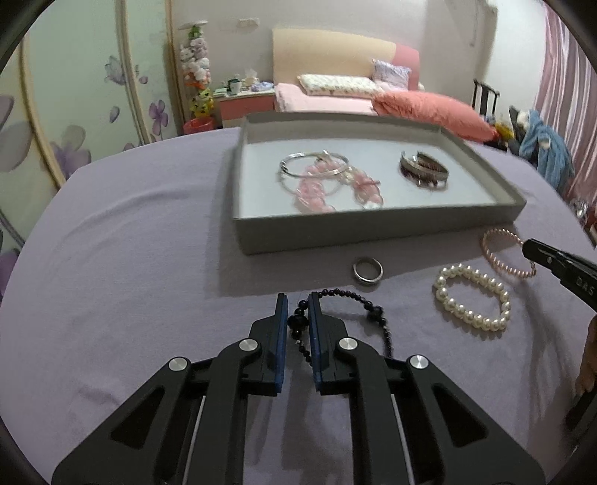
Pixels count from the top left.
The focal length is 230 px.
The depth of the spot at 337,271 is 15.4 cm.
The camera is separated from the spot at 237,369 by 6.2 cm.
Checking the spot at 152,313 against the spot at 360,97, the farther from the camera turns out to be the spot at 360,97.
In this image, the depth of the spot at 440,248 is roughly 16.9 cm.
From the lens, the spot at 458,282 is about 14.7 cm away.
